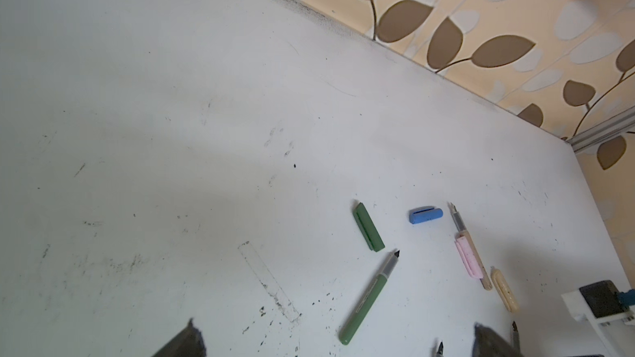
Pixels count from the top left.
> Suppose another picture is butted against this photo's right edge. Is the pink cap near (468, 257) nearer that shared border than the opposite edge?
Yes.
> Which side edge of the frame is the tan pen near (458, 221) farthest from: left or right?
Left.
